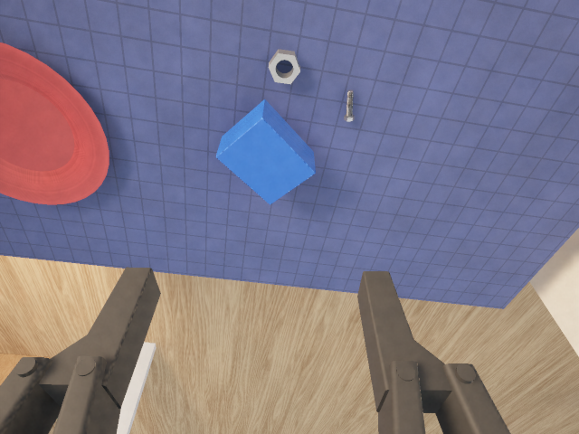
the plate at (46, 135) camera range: 378 mm.
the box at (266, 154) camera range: 347 mm.
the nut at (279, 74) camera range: 333 mm.
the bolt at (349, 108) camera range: 356 mm.
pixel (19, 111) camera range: 361 mm.
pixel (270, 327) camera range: 1710 mm.
